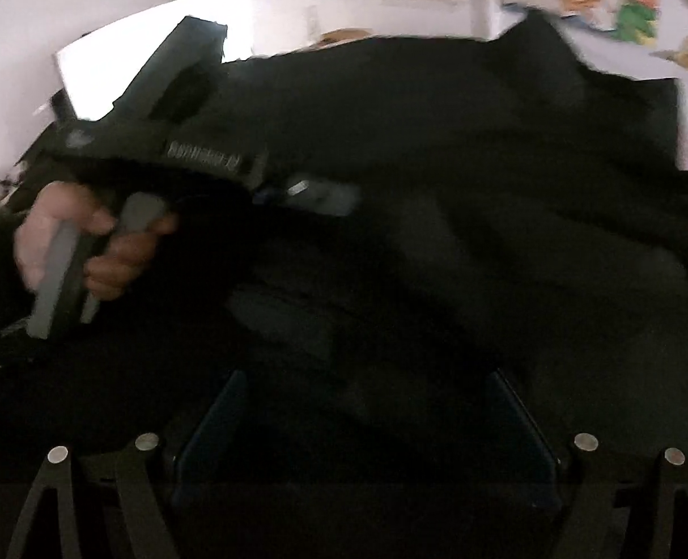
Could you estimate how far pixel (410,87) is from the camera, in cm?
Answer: about 27.0 centimetres
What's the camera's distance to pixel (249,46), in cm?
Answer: about 112.9 centimetres
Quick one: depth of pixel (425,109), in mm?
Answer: about 258 millimetres
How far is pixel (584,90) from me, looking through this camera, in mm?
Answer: about 253 millimetres
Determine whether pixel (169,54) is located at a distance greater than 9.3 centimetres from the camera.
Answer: yes
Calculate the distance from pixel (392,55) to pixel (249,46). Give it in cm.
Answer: about 117.4 centimetres
